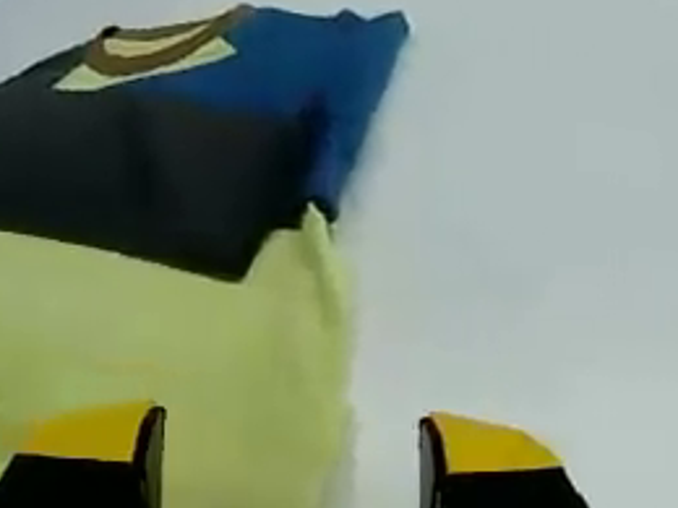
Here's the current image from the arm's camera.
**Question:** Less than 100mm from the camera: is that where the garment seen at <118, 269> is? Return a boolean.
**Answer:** False

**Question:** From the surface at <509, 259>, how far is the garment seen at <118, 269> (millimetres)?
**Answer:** Approximately 159mm.

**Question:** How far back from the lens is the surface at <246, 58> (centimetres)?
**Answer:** Approximately 30.7cm.

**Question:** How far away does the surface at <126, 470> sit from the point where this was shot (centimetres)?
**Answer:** Approximately 7.9cm.

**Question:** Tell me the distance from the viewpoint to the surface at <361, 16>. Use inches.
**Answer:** Approximately 12.0in.

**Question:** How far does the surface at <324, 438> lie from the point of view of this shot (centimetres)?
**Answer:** Approximately 16.4cm.

